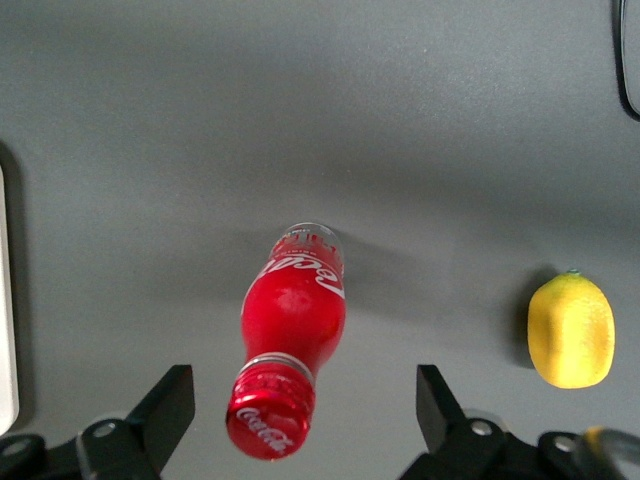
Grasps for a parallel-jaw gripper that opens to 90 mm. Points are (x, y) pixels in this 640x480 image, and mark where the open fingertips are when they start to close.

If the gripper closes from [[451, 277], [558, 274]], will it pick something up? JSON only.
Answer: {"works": false, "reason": "finger_hits_object"}

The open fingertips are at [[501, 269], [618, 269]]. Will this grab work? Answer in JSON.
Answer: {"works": false, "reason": "slips"}

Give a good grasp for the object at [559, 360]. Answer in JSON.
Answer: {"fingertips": [[513, 356], [604, 284]]}

